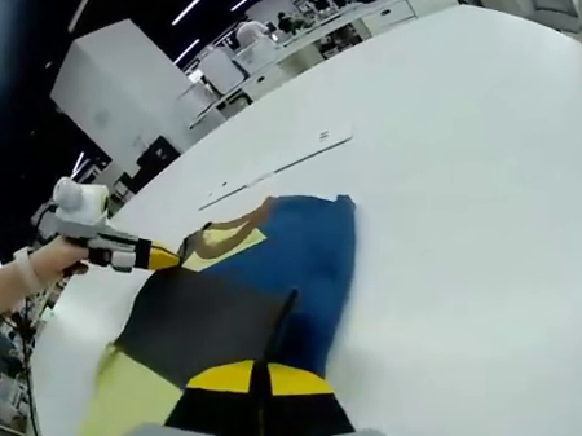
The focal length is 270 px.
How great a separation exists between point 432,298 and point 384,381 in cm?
5.3

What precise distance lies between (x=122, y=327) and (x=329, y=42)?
15.845ft

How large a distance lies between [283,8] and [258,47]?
14.179ft

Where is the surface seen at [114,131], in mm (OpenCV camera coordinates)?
(-1978, -1041, 2530)

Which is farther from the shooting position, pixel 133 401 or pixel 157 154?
pixel 157 154

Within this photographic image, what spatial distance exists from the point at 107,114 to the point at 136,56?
77.7cm

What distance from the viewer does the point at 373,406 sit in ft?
0.365

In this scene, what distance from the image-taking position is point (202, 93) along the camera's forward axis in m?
2.353

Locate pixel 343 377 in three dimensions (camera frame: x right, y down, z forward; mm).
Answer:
(32, 89, 134)

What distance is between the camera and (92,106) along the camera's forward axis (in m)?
2.316

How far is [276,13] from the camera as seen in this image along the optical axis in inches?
192.96

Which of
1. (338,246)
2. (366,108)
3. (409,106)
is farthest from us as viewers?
(366,108)

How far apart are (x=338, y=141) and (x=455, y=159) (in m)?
0.166

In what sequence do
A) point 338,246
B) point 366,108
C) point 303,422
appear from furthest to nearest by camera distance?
1. point 366,108
2. point 338,246
3. point 303,422

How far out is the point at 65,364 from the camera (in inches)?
15.78

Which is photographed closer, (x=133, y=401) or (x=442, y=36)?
(x=133, y=401)

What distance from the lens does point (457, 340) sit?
0.111 meters

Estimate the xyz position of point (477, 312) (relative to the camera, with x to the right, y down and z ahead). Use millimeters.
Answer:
(101, 47, 114)

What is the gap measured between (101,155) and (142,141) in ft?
2.837

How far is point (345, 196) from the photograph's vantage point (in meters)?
0.236

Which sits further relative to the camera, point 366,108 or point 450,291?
point 366,108

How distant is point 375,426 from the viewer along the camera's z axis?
10.2 centimetres

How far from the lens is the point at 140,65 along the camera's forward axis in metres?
2.400
